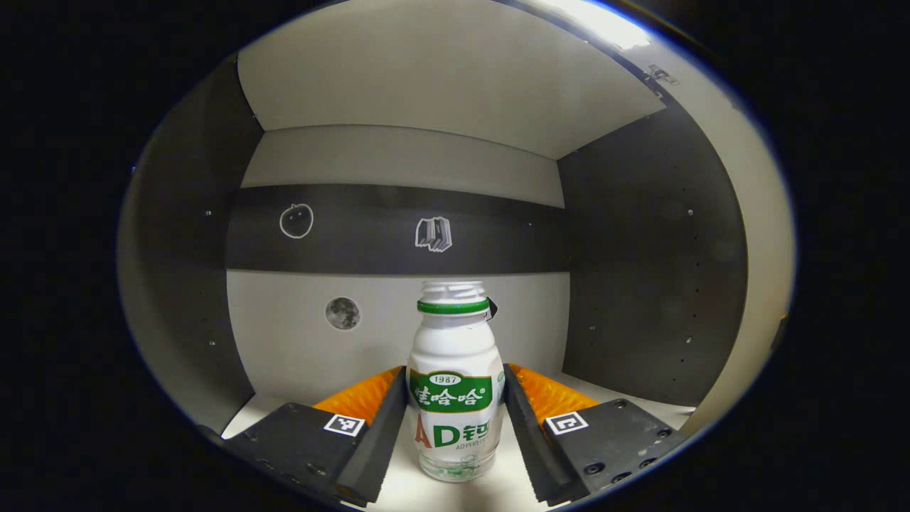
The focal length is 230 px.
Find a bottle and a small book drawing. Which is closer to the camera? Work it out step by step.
Bottle: at (453, 387), depth ≈ 9.7 cm
Small book drawing: at (433, 235), depth ≈ 26.3 cm
Compare the depths: 9.7 < 26.3
Answer: bottle
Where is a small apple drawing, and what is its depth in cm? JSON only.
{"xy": [296, 220], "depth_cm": 21.2}
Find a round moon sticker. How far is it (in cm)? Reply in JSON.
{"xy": [343, 313], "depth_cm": 22.6}
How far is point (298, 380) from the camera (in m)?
0.197
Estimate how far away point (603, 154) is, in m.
0.257
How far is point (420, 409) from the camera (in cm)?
10.0
